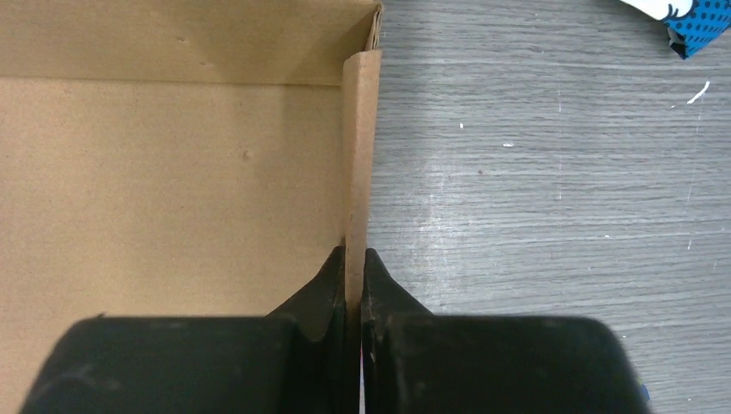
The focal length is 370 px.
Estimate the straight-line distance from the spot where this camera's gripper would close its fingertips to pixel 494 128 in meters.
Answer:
0.078

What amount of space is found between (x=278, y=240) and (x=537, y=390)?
0.126 meters

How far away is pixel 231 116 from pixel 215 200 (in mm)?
32

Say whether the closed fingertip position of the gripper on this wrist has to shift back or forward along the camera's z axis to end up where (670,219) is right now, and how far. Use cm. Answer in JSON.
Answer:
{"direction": "forward", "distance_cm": 2.1}

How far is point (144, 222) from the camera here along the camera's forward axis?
0.141 m

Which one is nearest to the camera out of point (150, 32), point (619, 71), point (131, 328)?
point (131, 328)

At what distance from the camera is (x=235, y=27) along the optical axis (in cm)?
11.0

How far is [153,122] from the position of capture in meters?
0.135

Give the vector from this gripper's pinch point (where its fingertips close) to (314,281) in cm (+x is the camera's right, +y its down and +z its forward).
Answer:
(-1.0, 0.2, -4.4)

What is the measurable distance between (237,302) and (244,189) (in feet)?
0.151

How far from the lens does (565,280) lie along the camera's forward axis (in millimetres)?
169

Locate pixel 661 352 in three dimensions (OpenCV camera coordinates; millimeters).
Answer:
(149, 70, 183)

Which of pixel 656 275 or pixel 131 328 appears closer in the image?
pixel 131 328

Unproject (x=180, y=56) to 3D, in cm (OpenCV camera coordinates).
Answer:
(-5.9, -5.1, 12.1)

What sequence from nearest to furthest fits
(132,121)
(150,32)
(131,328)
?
(131,328) < (150,32) < (132,121)

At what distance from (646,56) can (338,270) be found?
15.7 cm

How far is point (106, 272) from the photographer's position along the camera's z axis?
142 mm

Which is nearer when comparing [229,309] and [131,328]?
[131,328]

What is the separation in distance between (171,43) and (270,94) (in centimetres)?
3.5

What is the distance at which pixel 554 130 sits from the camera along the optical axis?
15.6 centimetres

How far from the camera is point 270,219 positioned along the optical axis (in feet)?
0.478

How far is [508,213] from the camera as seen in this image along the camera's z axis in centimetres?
16.0

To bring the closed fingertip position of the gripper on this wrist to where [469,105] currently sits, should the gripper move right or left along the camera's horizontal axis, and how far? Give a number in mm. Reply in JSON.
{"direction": "right", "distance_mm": 47}

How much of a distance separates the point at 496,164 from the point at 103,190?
15.3cm

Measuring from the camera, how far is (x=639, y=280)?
17.4cm

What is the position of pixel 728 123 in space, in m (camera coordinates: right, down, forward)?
(0.164, -0.039, 0.165)

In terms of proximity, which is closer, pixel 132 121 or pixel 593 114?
pixel 132 121
